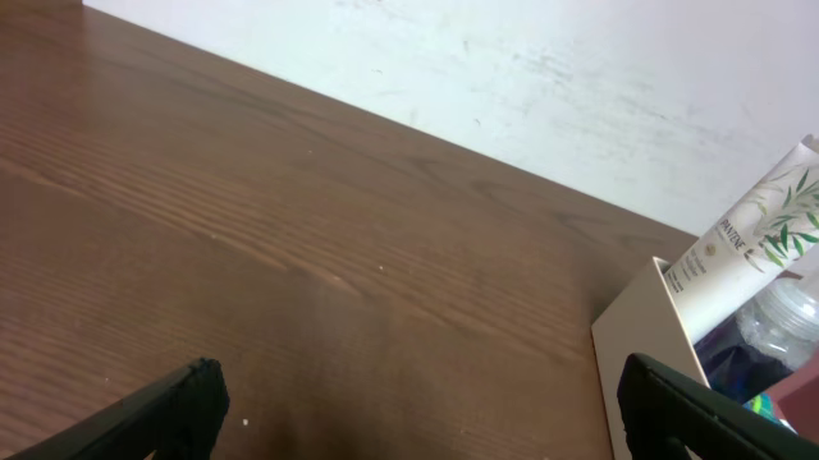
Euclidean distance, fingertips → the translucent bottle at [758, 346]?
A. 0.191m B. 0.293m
B

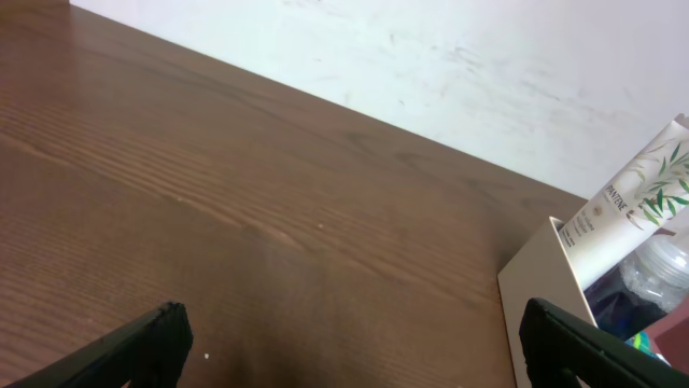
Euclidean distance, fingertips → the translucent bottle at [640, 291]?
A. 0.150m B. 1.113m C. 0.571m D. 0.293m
D

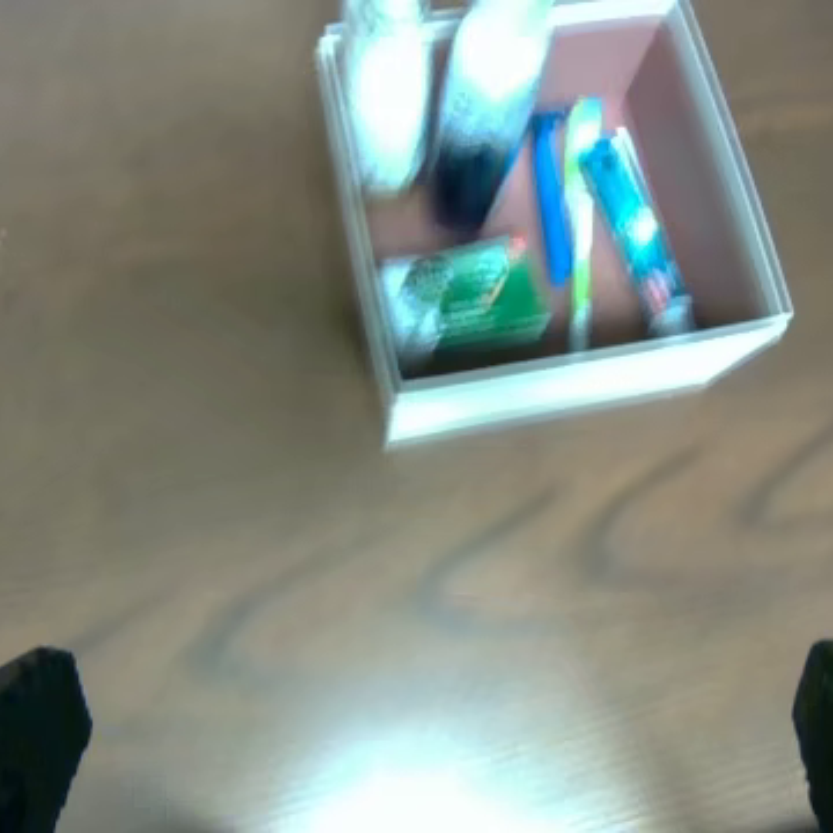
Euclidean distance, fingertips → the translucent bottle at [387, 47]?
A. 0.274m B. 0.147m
A

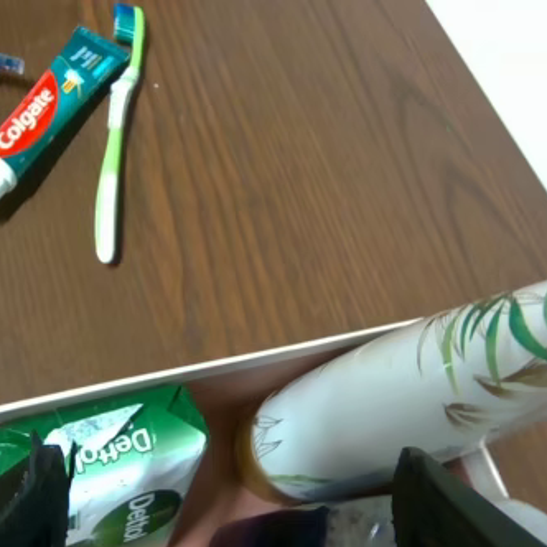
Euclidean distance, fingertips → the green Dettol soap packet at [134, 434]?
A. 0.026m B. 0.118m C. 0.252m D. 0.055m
D

